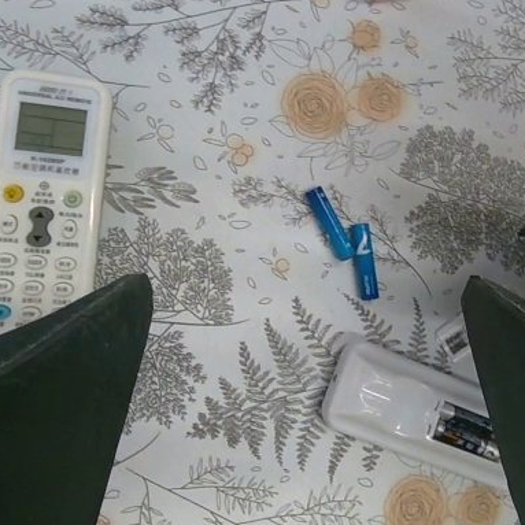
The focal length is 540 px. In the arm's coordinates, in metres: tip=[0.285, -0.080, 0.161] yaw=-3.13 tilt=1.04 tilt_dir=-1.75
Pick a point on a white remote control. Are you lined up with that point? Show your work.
White remote control: at (41, 220)
Where the gripper would land if it went straight down: (226, 293)
Gap right in the image ~ -0.088 m
Gap up in the image ~ 0.031 m
Image right, in the arm's axes = (cos(yaw), sin(yaw)) = (cos(-3.13), sin(-3.13)) = (-1.000, -0.012)
Image up, in the arm's axes = (-sin(yaw), cos(yaw)) = (0.012, -1.000)
Move = gap right * image right + gap up * image up = -0.088 * (-1.000, -0.012) + 0.031 * (0.012, -1.000) = (0.088, -0.030) m
Target = tip + move = (0.285, -0.080) + (0.088, -0.030) = (0.373, -0.110) m
Distance to move = sqrt(0.088**2 + (-0.030)**2) = 0.093 m
Lined up (within 0.02 m)? 0.093 >= 0.02, so no
